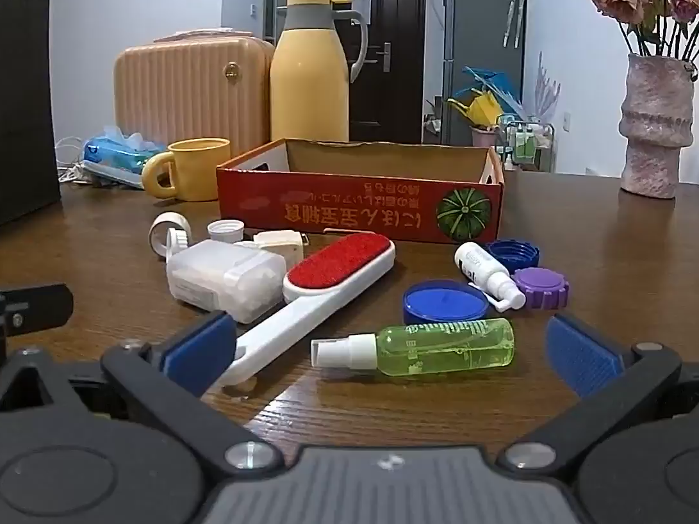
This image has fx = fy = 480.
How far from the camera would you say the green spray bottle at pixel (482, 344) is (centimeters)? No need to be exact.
29
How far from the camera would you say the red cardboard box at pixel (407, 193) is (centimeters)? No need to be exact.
50
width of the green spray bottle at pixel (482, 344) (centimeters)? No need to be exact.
3
